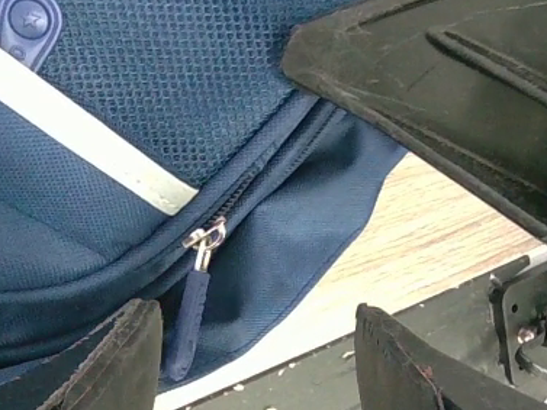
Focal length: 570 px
What distance separates the spot at pixel x=9, y=122 from the camera?
A) 8 centimeters B) 32 centimeters C) 13 centimeters D) 21 centimeters

C

Need depth of the spot at pixel x=270, y=60 from the camera.
A) 24 centimeters B) 15 centimeters

B

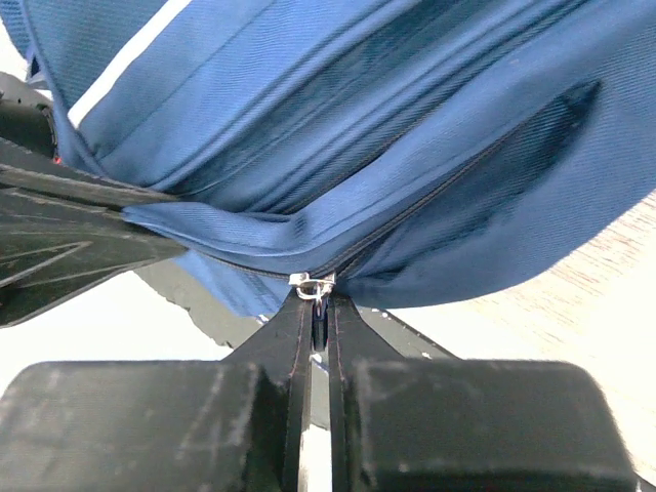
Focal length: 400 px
What distance separates the spot at pixel x=329, y=119 from the camera?
A) 6 centimeters B) 9 centimeters C) 14 centimeters

C

Need depth of the spot at pixel x=614, y=129 from the camera.
A) 7 centimeters B) 13 centimeters

B

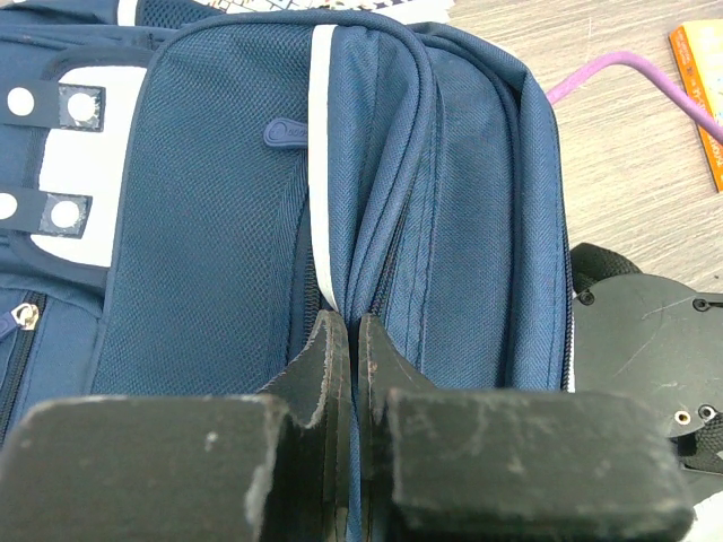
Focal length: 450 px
What distance separates the spot at pixel x=526, y=501 from the camera?
A) 3 centimeters B) 4 centimeters

A

Need depth of the spot at pixel x=580, y=44 from the camera.
A) 14 centimeters B) 50 centimeters C) 8 centimeters D) 27 centimeters

B

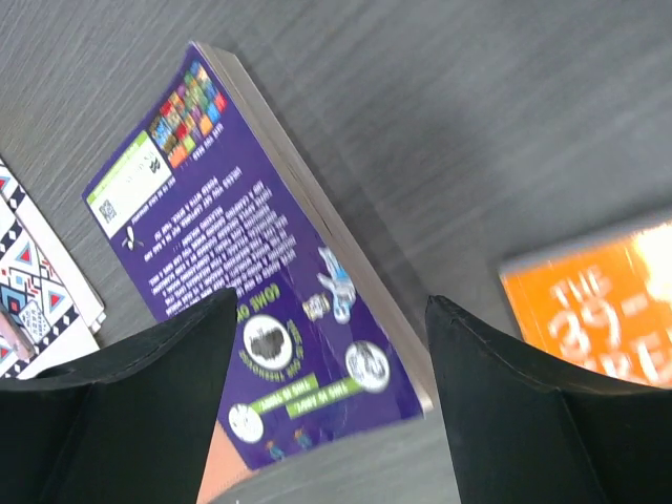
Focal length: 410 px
What distance separates the spot at pixel x=308, y=48 from the camera?
A) 88 centimeters B) 42 centimeters C) 187 centimeters D) 20 centimeters

D

Need depth of the spot at pixel x=327, y=96 from the camera.
A) 28 centimeters B) 20 centimeters

B

